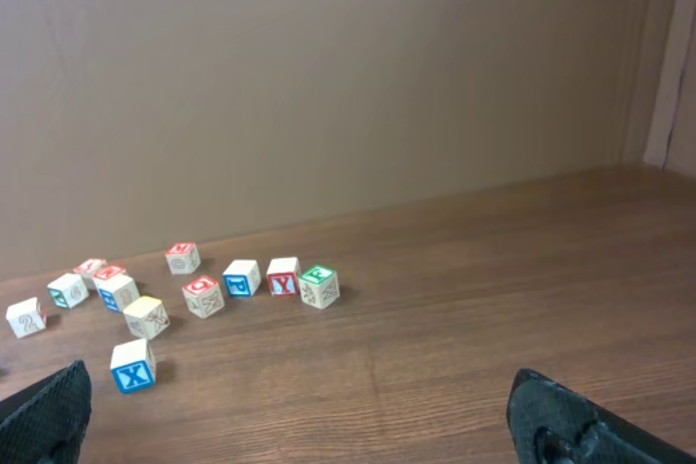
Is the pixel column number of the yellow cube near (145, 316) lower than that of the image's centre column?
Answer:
Yes.
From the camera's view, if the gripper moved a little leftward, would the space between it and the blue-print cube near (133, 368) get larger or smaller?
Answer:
Smaller.
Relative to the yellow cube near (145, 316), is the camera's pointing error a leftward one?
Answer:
No.
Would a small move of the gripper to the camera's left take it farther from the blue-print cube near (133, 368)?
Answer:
No.
